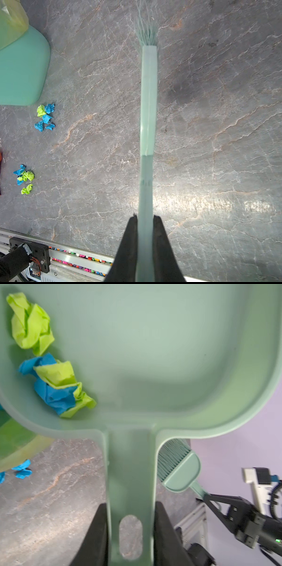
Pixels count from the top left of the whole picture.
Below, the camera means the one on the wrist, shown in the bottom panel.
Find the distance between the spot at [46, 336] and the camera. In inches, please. 3.8 inches
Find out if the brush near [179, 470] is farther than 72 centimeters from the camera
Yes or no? no
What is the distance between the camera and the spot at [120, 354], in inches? 3.9 inches
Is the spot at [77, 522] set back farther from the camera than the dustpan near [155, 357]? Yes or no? yes
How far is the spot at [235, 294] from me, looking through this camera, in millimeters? 91 millimeters
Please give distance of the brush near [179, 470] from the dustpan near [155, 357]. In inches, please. 14.9 inches
